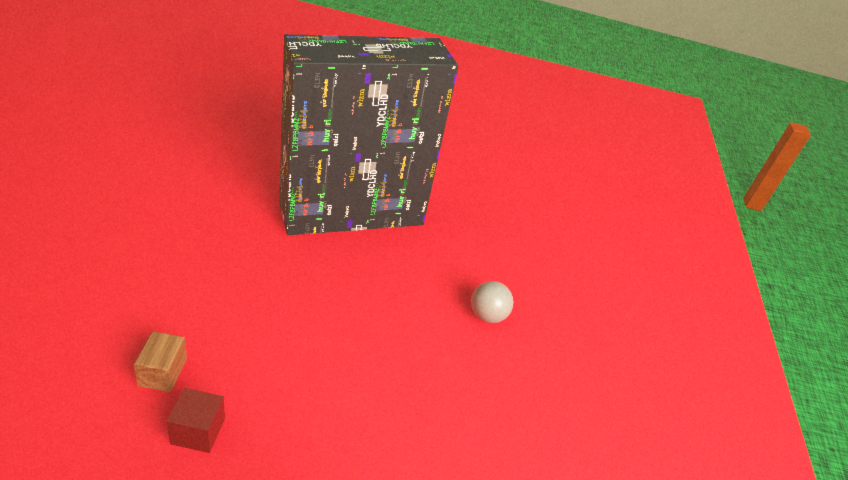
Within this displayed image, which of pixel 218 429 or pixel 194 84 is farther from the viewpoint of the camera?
pixel 194 84

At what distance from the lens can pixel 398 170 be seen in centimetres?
70.1

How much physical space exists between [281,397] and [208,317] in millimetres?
114

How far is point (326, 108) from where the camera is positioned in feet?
2.045

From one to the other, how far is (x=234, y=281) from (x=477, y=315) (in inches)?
9.71

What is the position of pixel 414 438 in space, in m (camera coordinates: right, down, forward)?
(-0.008, 0.169, 0.555)

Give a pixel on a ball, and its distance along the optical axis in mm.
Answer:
(492, 302), 642 mm

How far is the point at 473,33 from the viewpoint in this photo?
3224 millimetres

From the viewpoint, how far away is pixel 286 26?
1.104 m

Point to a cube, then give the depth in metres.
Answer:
[196,420], 0.498 metres

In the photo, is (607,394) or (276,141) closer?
(607,394)

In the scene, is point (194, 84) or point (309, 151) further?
point (194, 84)

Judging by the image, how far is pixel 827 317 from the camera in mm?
2040

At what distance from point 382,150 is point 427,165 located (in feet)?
0.191

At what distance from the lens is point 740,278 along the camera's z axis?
2.613ft

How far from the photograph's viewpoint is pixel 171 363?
53.4 centimetres

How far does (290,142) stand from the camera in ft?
2.092

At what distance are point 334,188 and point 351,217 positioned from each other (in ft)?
0.157

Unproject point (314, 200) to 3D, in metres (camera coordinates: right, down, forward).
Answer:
(-0.117, -0.042, 0.694)
